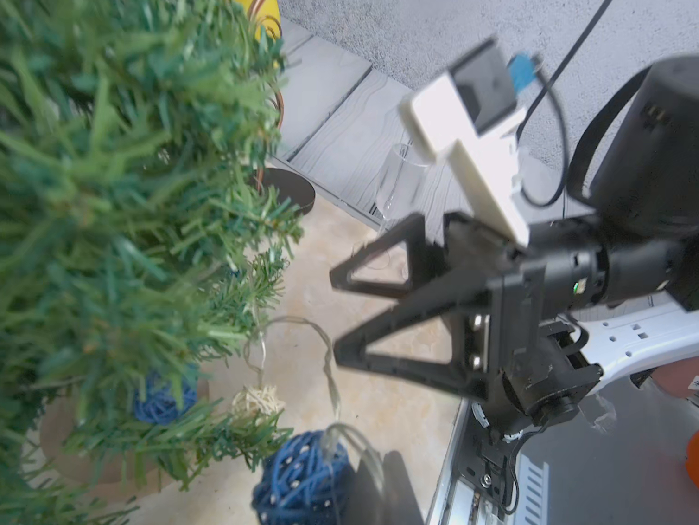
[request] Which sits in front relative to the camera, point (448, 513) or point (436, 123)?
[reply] point (436, 123)
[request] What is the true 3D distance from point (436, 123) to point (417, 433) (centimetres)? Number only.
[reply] 33.0
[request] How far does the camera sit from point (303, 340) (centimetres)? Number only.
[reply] 39.3
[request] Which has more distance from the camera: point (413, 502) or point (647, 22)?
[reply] point (647, 22)
